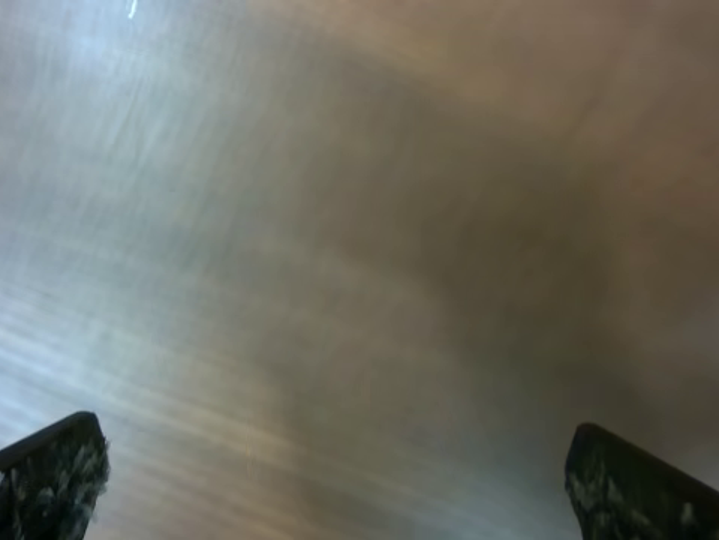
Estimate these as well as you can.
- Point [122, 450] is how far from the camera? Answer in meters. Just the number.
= 0.182
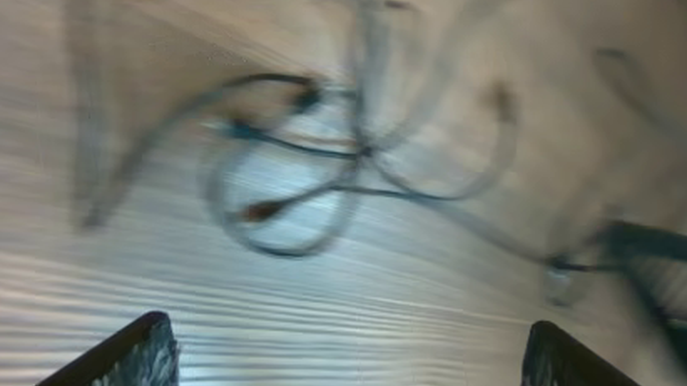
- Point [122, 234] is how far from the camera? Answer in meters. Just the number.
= 0.268
